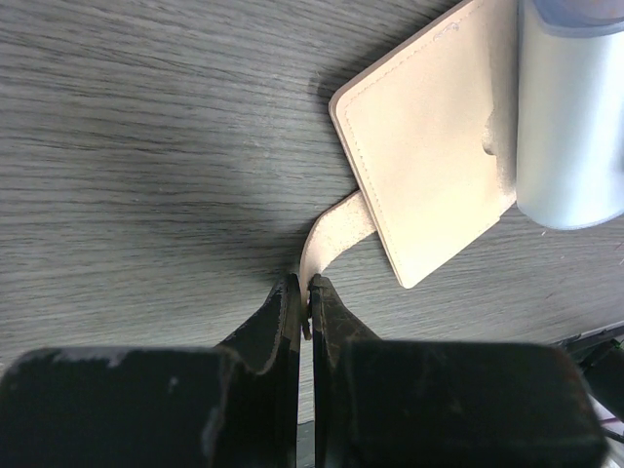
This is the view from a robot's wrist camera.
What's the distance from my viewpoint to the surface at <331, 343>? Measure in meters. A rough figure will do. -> About 0.08 meters
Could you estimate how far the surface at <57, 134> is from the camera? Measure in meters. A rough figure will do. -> About 0.09 meters
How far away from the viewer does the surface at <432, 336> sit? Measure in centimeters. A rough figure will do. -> About 24 centimeters
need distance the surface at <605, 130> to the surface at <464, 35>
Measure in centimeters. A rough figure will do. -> About 6 centimeters
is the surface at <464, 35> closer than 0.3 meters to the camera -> Yes
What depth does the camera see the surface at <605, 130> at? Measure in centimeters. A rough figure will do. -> About 12 centimeters
